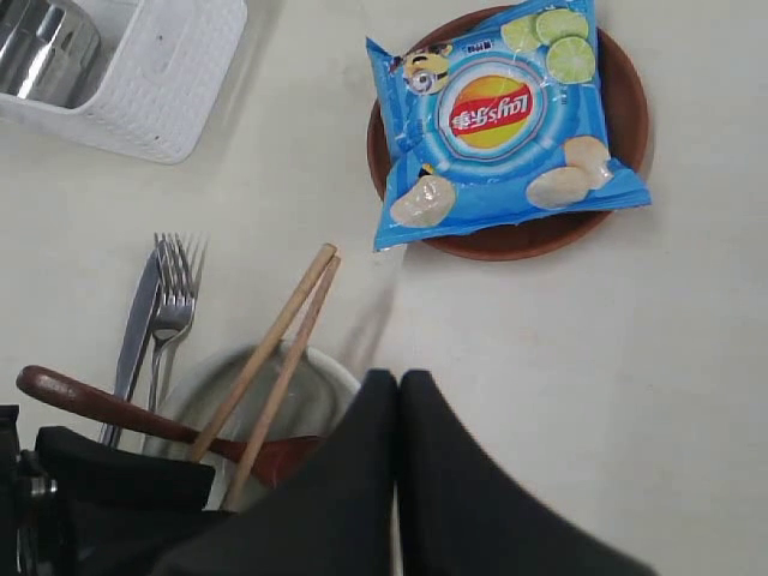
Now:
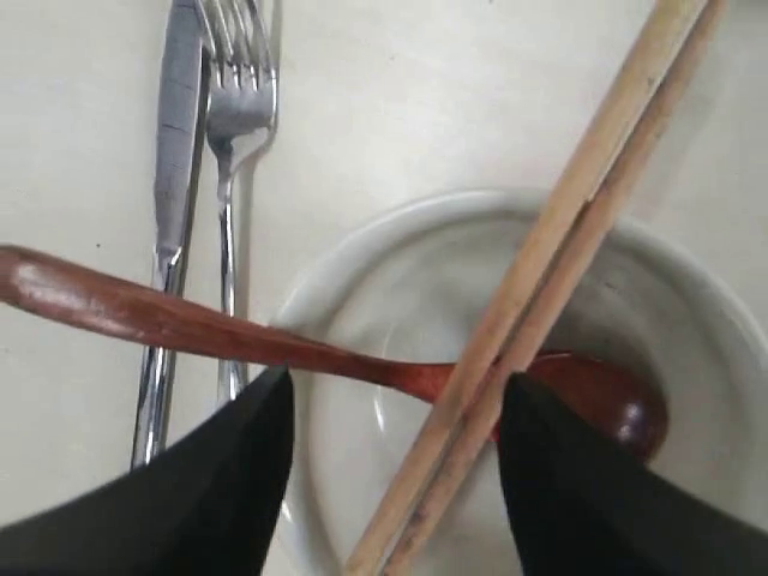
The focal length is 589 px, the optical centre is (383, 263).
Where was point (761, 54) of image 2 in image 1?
[413, 289]
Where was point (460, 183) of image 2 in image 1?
hidden
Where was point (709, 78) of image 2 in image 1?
[392, 300]
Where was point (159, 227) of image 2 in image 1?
[116, 384]
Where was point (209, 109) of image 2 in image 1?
[157, 316]
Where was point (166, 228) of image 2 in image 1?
[120, 384]
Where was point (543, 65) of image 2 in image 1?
hidden
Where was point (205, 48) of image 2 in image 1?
[160, 285]
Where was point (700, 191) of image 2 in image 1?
[392, 354]
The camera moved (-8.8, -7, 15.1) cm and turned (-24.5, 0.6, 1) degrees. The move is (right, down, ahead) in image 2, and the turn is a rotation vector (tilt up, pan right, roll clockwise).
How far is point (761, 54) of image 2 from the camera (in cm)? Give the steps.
Same point in image 1: (413, 289)
Lens distortion: small
Without the rotation = (413, 289) rotated by (24.5, -0.6, -1) degrees = (407, 25)
Shift in x = 407 - 761 = -354 px
Pixels from centre = 407 - 383 = 24 px
Depth = (focal length * move right - pixels from centre * move ahead) / shift = (589 * (-8.8) - 24 * 15.1) / (-354) = (-5183.2 - 362.4) / (-354) = -5545.6 / (-354) = 15.7 cm
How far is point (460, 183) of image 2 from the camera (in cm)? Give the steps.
Same point in image 1: hidden, so can't triangulate
Depth by eye ≈ 18.7 cm
